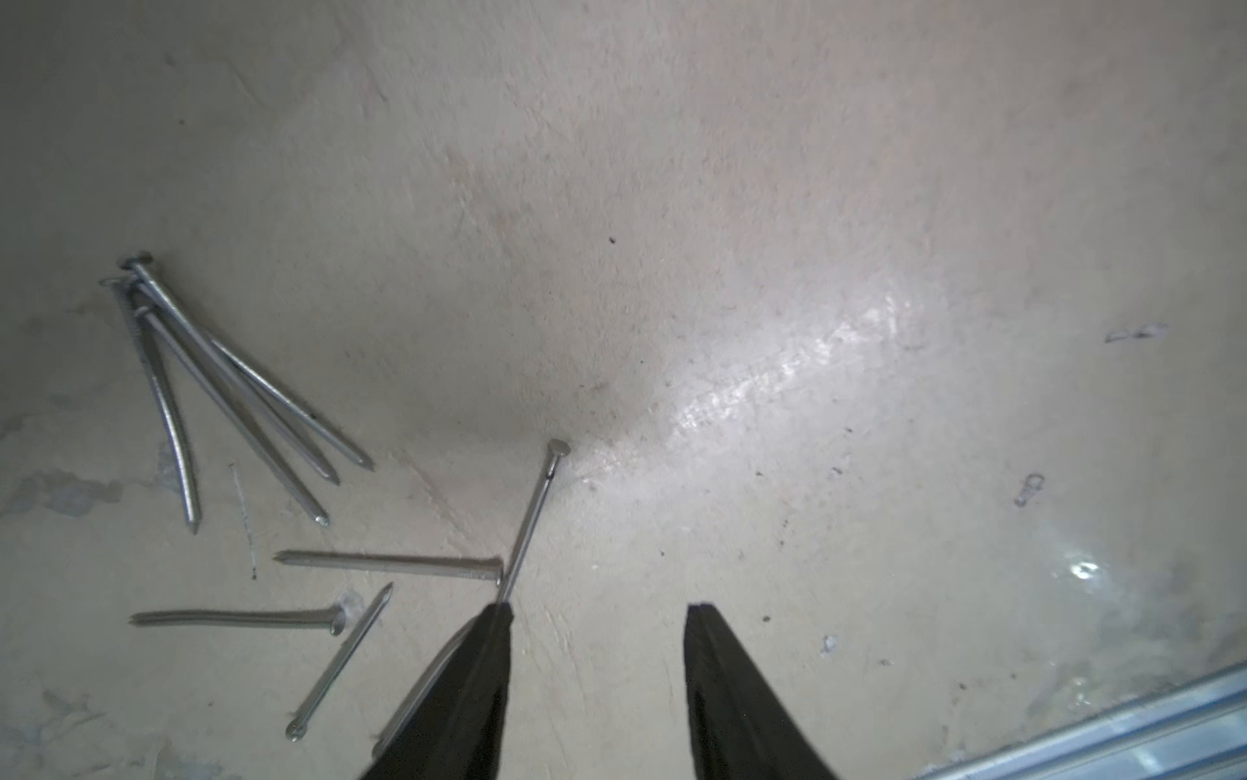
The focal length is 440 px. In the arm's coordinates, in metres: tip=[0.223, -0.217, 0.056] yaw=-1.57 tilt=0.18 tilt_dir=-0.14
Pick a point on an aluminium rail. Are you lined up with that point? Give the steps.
Aluminium rail: at (1112, 729)
Going straight down, the gripper lands at: (606, 507)
Gap right in the picture: about 0.199 m
Gap up in the picture: about -0.096 m
Picture right, in the arm's axes = (cos(yaw), sin(yaw)) = (cos(-1.57), sin(-1.57)) = (0.001, -1.000)
Picture up, in the arm's axes = (-sin(yaw), cos(yaw)) = (1.000, 0.001)
Move = gap right * picture right + gap up * picture up = 0.199 * (0.001, -1.000) + (-0.096) * (1.000, 0.001) = (-0.096, -0.199) m
Goal = tip + move = (0.223, -0.217) + (-0.096, -0.199) = (0.127, -0.416) m
Length of the move = sqrt((-0.096)^2 + (-0.199)^2) = 0.221 m
Lined up (within 0.02 m)? 0.221 >= 0.02, so no
